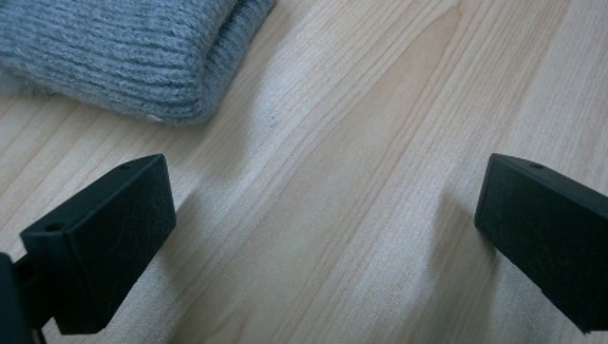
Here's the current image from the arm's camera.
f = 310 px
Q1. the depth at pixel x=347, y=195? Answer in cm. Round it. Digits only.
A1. 10

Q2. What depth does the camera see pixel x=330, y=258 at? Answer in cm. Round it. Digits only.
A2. 9

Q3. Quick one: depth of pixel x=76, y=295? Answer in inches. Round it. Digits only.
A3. 2

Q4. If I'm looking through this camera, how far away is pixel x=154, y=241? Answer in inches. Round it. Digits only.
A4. 3

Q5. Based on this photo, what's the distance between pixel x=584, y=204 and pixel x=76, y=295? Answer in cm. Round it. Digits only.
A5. 10

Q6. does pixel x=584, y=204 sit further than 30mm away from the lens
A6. Yep.

